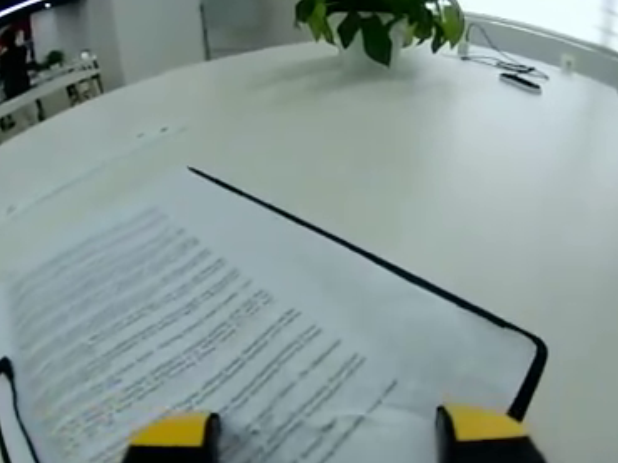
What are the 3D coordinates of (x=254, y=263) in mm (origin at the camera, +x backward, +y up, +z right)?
(-191, -17, -30)

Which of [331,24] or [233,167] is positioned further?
[331,24]

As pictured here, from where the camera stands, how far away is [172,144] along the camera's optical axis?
383mm

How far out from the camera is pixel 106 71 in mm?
2272

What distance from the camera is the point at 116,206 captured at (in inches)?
10.25

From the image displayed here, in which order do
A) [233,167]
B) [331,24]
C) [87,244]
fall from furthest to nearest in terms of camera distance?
[331,24]
[233,167]
[87,244]

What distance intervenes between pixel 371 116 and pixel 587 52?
6.402ft

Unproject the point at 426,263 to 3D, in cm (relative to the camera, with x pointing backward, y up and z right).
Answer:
(-19.6, -1.8, 6.8)

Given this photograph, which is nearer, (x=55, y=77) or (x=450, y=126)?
(x=450, y=126)

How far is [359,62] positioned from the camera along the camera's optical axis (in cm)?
65.0

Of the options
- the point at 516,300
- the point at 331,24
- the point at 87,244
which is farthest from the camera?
the point at 331,24

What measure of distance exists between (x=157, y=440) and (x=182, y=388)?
0.05m

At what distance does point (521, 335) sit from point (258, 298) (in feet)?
0.42

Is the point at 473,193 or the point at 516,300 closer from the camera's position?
the point at 516,300

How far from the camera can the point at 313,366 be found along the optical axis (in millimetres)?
134

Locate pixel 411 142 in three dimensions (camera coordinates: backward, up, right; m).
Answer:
(-0.344, 0.092, 0.105)

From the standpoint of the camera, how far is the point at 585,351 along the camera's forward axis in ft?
0.43

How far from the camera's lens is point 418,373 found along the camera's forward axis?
12.6 cm

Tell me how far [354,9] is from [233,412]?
673mm

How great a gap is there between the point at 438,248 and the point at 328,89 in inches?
16.32

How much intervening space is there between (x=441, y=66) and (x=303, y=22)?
363mm

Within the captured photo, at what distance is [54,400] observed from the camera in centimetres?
11.9

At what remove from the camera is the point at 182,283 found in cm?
18.1
